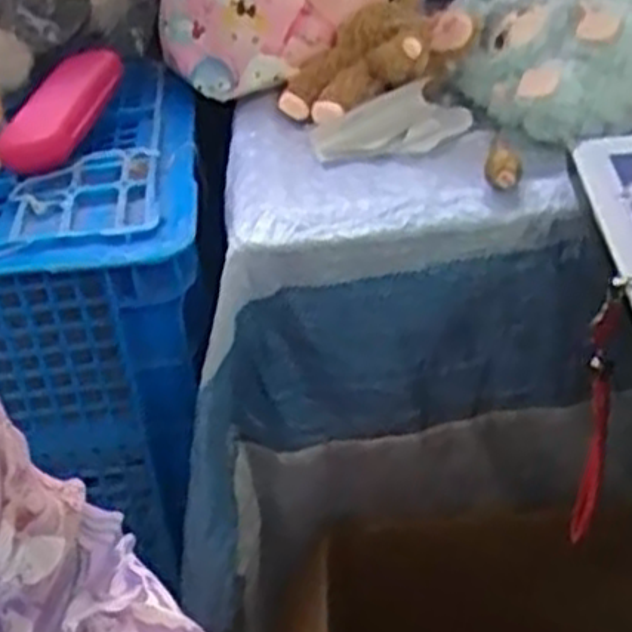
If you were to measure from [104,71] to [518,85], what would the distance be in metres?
0.28

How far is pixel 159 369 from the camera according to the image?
657mm

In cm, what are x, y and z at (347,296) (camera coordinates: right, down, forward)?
(1.8, -1.1, 60.9)

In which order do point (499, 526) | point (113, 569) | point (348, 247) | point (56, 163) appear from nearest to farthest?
1. point (113, 569)
2. point (348, 247)
3. point (56, 163)
4. point (499, 526)

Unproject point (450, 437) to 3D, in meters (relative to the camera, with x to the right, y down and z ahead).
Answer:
(0.086, 0.078, 0.674)

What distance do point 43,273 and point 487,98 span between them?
11.94 inches

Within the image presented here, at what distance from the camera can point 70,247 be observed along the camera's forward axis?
606 mm

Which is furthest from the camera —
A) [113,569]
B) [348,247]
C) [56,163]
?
[56,163]

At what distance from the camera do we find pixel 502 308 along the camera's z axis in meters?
0.63

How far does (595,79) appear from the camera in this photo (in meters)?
0.63

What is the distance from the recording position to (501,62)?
25.98 inches

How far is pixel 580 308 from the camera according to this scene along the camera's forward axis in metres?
0.63

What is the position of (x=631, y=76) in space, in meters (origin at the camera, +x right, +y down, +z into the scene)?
(0.189, -0.144, 0.633)

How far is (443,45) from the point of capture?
68.5 centimetres

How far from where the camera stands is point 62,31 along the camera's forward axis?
731 mm

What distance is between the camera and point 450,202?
24.04 inches

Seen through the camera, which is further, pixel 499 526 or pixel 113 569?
pixel 499 526

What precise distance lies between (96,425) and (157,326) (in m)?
0.10

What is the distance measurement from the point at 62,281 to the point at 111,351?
0.06 m

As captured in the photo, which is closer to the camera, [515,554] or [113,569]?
[113,569]

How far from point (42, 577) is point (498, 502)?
1.462 ft

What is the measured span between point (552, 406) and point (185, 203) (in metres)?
0.26

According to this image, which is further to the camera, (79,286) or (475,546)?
(475,546)
